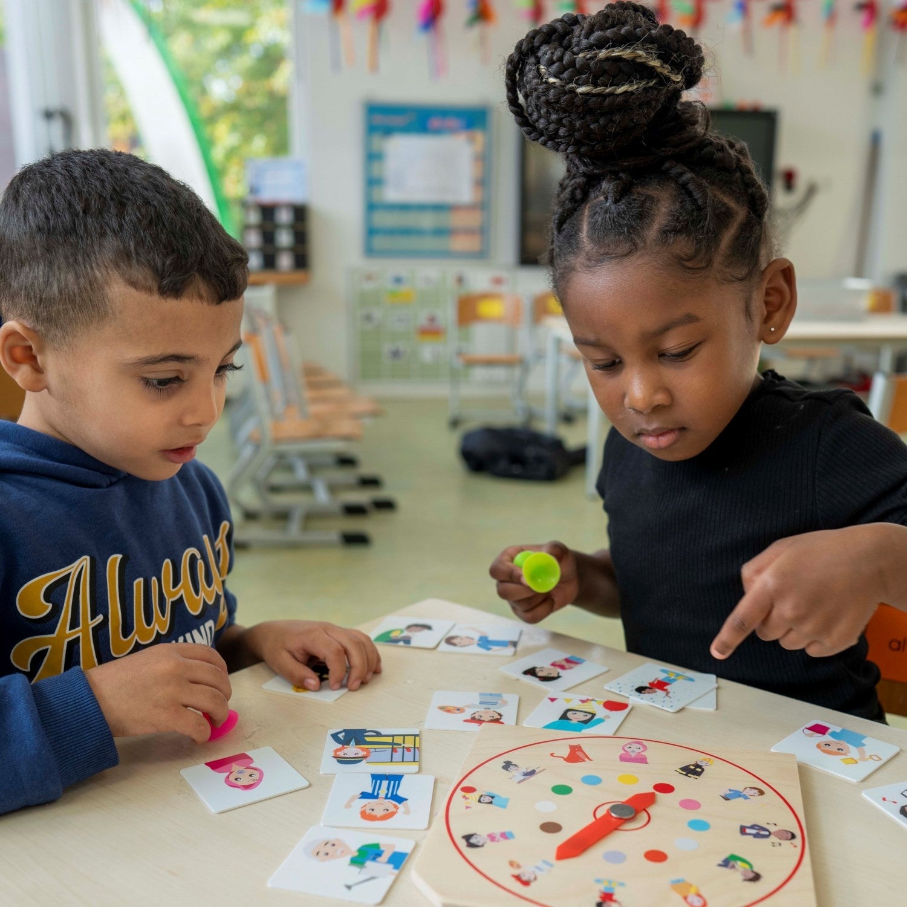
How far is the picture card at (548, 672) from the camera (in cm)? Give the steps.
Edges: (502, 671), (607, 668)
True size ≈ 9.8 cm
Size in pixels = sqrt((607 - 502)^2 + (671 - 668)^2) = 105 px
Focal length ≈ 910 px
Distance = focal length * true size / size in pixels = 910 * 9.8 / 105 = 84.9 cm
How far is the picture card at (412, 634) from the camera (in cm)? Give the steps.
Edges: (374, 629), (445, 635)
True size ≈ 7.3 cm
Size in pixels = sqrt((445 - 374)^2 + (635 - 629)^2) = 71 px
Distance = focal length * true size / size in pixels = 910 * 7.3 / 71 = 93.6 cm
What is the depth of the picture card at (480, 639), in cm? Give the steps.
Edges: (442, 638), (518, 643)
True size ≈ 7.6 cm
Size in pixels = sqrt((518 - 442)^2 + (643 - 638)^2) = 76 px
Distance = focal length * true size / size in pixels = 910 * 7.6 / 76 = 91.0 cm
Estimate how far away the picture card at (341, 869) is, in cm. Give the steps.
Edges: (268, 884), (414, 841)
True size ≈ 9.2 cm
Size in pixels = sqrt((414 - 268)^2 + (884 - 841)^2) = 152 px
Distance = focal length * true size / size in pixels = 910 * 9.2 / 152 = 55.1 cm
